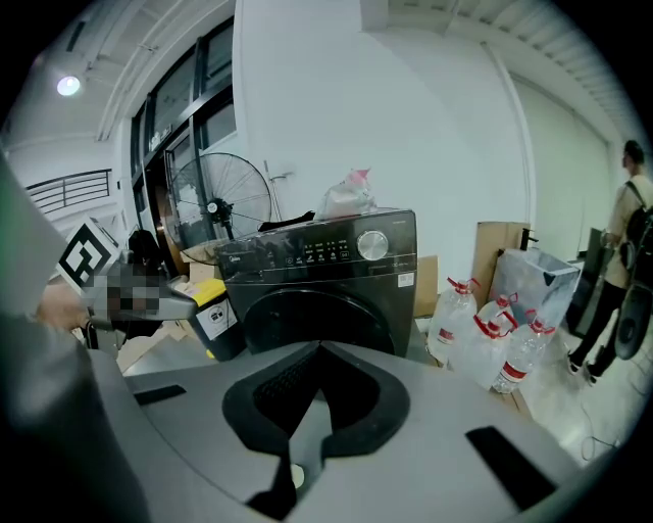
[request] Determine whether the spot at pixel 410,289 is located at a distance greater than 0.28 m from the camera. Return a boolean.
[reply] true
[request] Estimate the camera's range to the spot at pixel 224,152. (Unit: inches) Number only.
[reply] 53.3
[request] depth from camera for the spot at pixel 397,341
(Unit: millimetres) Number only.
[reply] 414
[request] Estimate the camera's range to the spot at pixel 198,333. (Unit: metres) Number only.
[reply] 0.817
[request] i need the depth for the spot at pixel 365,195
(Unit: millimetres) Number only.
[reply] 334
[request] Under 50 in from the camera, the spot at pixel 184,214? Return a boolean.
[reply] false
